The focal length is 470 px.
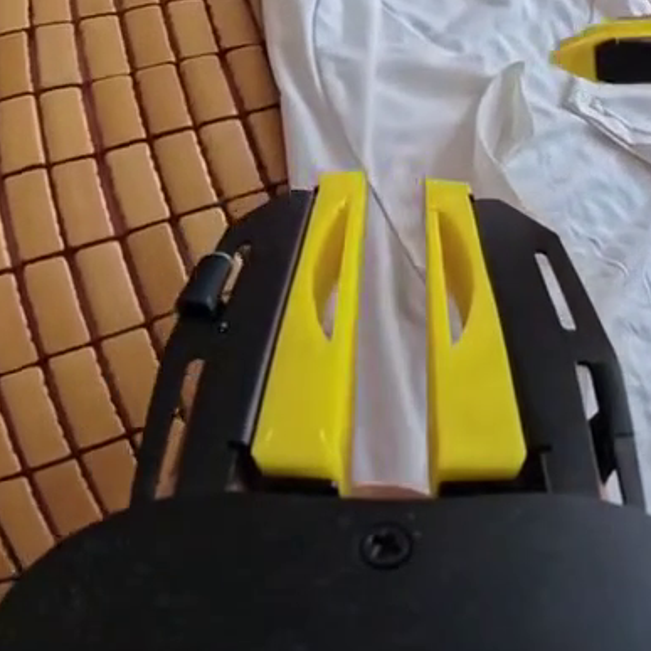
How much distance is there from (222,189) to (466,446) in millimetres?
160

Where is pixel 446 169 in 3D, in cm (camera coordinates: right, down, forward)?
(6.0, -7.6, 22.1)

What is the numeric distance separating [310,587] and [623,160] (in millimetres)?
309

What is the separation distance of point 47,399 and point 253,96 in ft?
0.51

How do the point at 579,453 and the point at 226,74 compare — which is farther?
the point at 226,74

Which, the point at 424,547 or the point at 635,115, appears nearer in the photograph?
the point at 424,547

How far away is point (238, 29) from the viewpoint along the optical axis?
0.20m

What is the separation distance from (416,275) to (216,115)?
0.380 ft

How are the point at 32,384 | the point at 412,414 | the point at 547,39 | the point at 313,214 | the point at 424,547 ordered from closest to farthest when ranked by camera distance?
1. the point at 424,547
2. the point at 313,214
3. the point at 32,384
4. the point at 412,414
5. the point at 547,39

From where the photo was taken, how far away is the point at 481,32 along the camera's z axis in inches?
9.48

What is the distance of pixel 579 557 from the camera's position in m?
0.05

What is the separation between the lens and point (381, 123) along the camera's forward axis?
0.21 metres

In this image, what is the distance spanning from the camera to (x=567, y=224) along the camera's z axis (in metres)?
0.24

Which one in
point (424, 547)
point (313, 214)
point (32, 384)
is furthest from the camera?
point (32, 384)

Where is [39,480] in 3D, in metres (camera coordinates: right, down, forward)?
(-0.108, 0.065, 0.167)

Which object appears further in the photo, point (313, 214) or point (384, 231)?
point (384, 231)

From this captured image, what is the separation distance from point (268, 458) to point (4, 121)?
0.19 metres

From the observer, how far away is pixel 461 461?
0.221 feet

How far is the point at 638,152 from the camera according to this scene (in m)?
0.26

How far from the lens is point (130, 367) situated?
0.591ft

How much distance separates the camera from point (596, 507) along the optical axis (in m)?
0.06

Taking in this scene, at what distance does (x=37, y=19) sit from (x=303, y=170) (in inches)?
6.04

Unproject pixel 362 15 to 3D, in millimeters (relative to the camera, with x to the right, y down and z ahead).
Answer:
(16, -165, 218)
